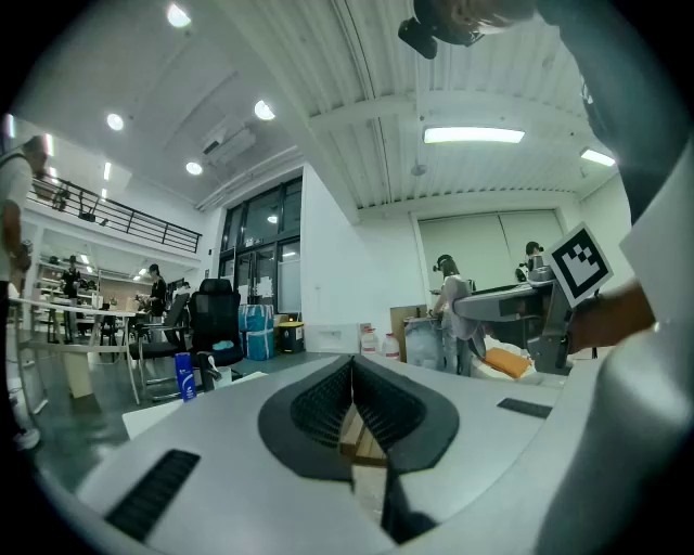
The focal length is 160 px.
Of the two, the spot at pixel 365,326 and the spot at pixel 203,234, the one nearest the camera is the spot at pixel 365,326.
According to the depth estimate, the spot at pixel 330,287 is 2.95 meters from the camera.
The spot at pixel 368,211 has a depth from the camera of 2.89 meters.
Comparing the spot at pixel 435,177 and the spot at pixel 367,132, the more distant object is the spot at pixel 435,177.
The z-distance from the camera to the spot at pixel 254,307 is 2.28 meters.
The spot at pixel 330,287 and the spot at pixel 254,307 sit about 1.32 meters from each other.
